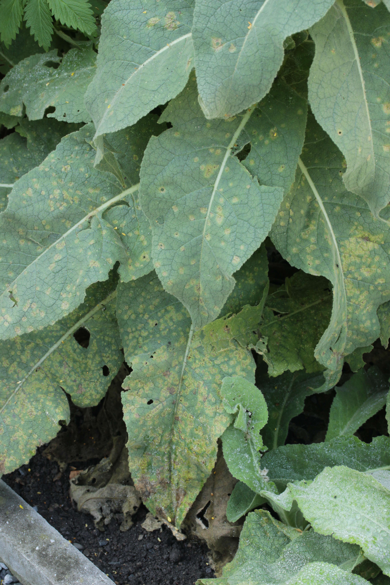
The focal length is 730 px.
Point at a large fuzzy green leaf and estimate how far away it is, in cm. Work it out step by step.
Location: (210, 198)
Opposite edges: (194, 324), (229, 119)
Size in pixels = √((229 - 194)² + (324 - 119)²) = 208 px
True size ≈ 18.0 cm
Distance = focal length × true size / size in pixels = 730 × 18.0 / 208 = 63.2 cm
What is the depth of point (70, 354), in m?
0.76
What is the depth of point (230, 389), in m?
0.67
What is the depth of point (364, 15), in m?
0.61
